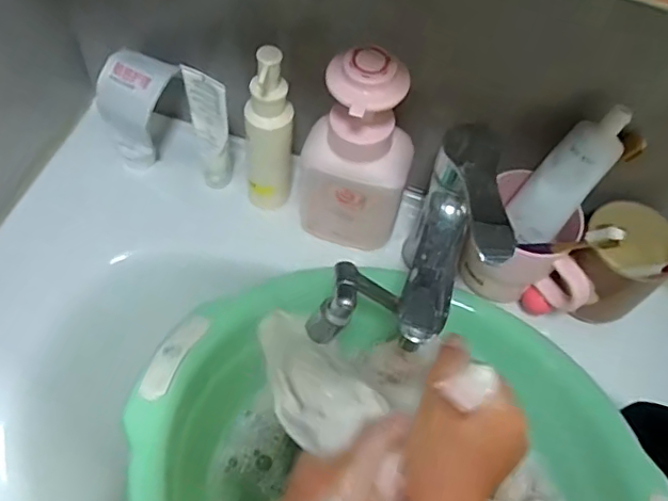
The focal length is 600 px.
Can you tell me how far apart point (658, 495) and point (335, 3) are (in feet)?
1.522

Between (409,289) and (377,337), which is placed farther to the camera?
(377,337)

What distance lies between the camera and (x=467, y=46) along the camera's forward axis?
1.742 feet

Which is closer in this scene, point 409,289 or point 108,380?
point 409,289

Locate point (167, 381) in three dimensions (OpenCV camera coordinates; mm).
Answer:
(-118, 92, 427)

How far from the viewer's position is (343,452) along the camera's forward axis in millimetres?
313

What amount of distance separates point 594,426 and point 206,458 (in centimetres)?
31.4

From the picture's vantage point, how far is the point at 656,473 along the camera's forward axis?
446 mm

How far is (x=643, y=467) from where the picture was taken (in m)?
0.451

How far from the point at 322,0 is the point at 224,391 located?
1.130 ft

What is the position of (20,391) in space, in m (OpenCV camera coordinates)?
(-0.269, 0.121, 0.519)

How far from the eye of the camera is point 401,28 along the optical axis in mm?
530

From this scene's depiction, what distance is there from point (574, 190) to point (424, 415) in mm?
236

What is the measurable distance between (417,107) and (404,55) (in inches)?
1.85

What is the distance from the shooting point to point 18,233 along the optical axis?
564mm

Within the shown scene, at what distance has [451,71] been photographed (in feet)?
1.776

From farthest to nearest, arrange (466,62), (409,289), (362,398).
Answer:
1. (466,62)
2. (409,289)
3. (362,398)

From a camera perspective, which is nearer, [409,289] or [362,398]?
[362,398]

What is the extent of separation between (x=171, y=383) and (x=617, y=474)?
341 millimetres

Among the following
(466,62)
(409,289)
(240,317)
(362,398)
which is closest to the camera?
(362,398)

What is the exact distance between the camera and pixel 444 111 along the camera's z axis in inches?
21.80

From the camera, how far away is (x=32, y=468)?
1.662ft

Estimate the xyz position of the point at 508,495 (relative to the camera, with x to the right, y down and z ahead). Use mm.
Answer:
(140, 197, 485)
